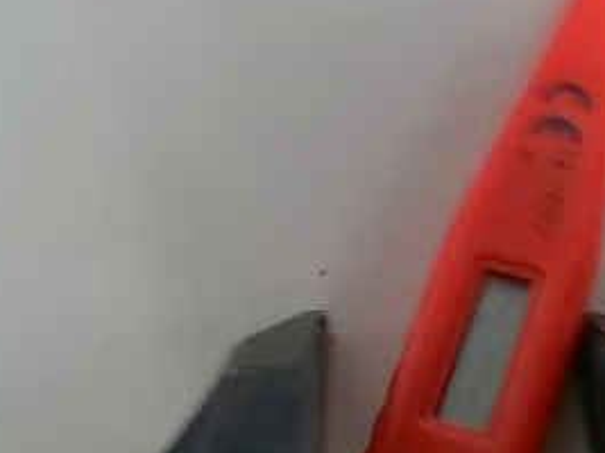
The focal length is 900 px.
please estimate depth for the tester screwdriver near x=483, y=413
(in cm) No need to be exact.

around 9 cm

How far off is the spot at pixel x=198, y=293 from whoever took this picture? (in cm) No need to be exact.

around 10 cm

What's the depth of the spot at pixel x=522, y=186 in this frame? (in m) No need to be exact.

around 0.10 m

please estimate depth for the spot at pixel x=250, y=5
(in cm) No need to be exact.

around 11 cm

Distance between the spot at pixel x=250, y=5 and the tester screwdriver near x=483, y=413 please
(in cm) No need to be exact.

around 6 cm

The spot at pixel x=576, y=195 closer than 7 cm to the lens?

no

